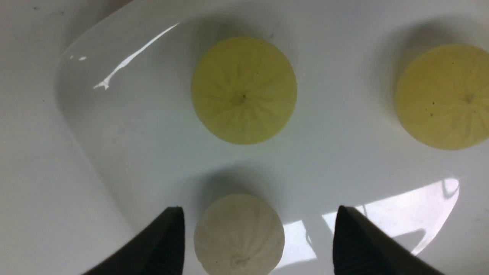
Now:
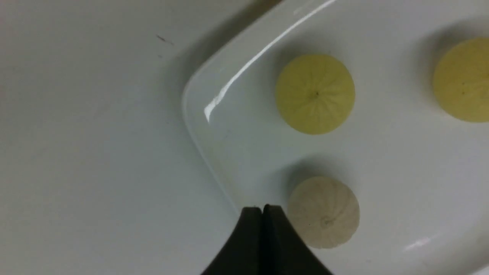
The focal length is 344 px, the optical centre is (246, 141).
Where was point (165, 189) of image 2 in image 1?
[35, 191]
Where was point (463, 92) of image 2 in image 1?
[430, 115]
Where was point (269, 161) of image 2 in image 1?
[180, 168]
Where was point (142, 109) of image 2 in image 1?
[3, 79]
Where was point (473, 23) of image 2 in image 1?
[455, 23]
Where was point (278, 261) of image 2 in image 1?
on the gripper
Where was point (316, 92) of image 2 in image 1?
[242, 94]
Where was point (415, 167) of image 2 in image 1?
[356, 191]
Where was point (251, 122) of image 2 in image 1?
[159, 114]
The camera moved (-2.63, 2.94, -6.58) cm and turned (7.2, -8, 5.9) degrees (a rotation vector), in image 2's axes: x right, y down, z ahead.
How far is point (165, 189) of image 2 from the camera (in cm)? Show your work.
In image 1: (35, 191)
Lens distortion: small
With the camera's turn undone = (35, 191) rotated by (-7.2, 8, -5.9) degrees = (99, 249)
Disparity in x = 99 − 165 = -66 px
Pixels from centre = 99 − 246 = -147 px
Depth = (focal length × move right − pixels from centre × move ahead) / disparity = (344 × (-2.63) − (-147) × (-6.58)) / (-66) = (-904.72 − 967.26) / (-66) = -1871.98 / (-66) = 28.4 cm
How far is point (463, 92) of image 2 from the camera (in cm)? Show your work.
In image 1: (430, 115)
Lens distortion: small
With the camera's turn undone = (430, 115) rotated by (-7.2, 8, -5.9) degrees = (494, 135)
Disparity in y = 135 − 92 = 43 px
Pixels from centre = 135 − 141 = -6 px
Depth = (focal length × move down − pixels from centre × move ahead) / disparity = (344 × 2.94 − (-6) × (-6.58)) / 43 = (1011.36 − 39.48) / 43 = 971.88 / 43 = 22.6 cm
